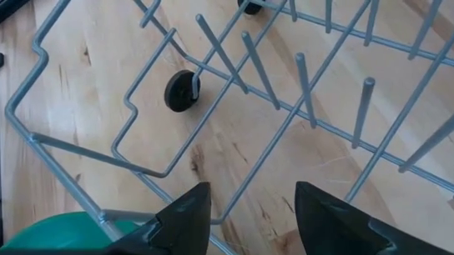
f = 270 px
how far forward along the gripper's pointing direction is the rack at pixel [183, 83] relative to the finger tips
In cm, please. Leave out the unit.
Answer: 18.7
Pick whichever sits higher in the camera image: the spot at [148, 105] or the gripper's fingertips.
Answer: the spot at [148, 105]
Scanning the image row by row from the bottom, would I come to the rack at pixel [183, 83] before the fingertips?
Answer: no
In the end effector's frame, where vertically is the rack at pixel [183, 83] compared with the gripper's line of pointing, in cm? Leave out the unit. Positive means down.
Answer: -2.0
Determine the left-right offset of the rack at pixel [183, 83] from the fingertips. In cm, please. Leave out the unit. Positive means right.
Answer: -5.7
